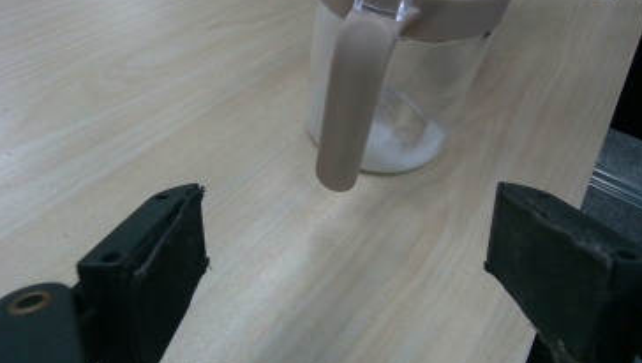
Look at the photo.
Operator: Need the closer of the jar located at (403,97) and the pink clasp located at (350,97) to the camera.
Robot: Pretty sure it's the pink clasp.
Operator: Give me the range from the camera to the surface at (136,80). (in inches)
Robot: Somewhere near 9.2 inches.
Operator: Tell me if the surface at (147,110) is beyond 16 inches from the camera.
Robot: No
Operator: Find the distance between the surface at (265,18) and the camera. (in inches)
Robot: I'd say 11.7 inches.
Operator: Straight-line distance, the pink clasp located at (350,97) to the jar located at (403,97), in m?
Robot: Close to 0.044 meters.
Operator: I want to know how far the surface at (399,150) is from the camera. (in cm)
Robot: 18.7 centimeters.
